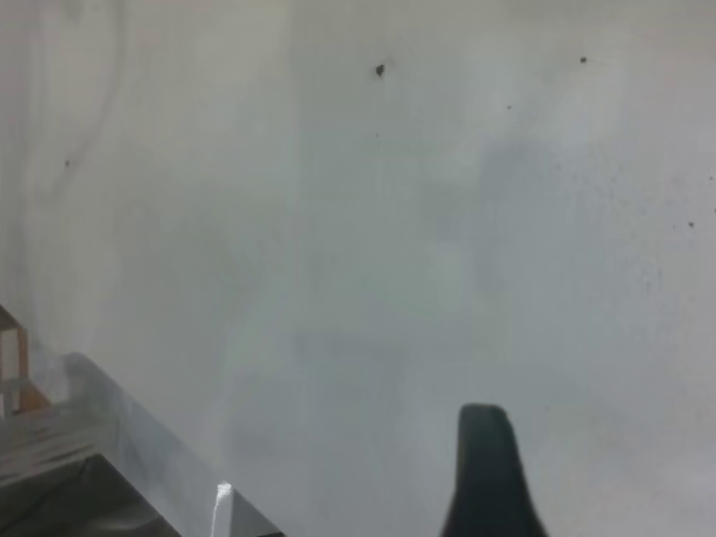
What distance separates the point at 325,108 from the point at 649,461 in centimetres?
18.1

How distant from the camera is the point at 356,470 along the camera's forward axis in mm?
323

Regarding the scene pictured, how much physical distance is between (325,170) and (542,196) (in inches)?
4.06

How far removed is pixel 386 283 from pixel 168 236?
6.44 inches

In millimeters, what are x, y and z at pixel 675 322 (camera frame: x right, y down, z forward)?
(94, 16, 214)

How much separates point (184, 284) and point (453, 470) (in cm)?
19.2

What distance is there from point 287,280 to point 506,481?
245 millimetres

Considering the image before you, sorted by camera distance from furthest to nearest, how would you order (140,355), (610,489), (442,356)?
(140,355) → (442,356) → (610,489)

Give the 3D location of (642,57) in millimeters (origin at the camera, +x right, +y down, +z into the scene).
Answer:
(82, -61, 209)

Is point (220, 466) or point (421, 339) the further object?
point (220, 466)

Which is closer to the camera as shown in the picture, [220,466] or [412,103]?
[412,103]

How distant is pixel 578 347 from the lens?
237mm

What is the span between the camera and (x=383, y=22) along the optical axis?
10.73 inches

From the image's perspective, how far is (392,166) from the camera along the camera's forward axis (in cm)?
28.0

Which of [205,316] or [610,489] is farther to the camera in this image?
[205,316]

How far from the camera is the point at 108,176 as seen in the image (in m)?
0.439

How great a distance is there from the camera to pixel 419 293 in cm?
28.1

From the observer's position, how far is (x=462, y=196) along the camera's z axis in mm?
259

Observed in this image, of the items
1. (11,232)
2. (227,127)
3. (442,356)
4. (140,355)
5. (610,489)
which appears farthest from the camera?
(11,232)

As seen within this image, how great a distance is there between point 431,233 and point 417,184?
2.0 centimetres

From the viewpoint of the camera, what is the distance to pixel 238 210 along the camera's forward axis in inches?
13.95

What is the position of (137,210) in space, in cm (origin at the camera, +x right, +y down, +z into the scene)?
(-13.0, -3.4, 42.2)

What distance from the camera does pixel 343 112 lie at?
0.294 metres
